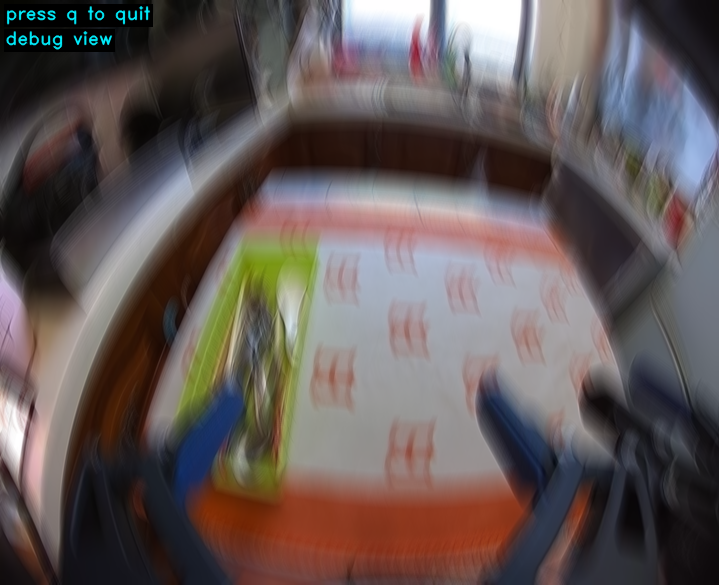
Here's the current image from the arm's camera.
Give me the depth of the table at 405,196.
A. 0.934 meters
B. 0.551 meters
B.
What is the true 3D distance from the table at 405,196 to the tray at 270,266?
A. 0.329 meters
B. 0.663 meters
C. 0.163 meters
A.
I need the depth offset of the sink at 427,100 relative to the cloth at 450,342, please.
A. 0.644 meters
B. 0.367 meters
A.
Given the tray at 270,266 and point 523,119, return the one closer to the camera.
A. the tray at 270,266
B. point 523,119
A.
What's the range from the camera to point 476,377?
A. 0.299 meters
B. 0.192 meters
A.
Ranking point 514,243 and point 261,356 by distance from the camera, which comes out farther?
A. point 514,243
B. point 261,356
A.
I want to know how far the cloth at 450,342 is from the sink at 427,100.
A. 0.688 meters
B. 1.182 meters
B.
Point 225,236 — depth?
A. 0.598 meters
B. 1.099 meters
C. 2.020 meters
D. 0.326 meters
A.
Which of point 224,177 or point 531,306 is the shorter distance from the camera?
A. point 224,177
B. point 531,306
B.
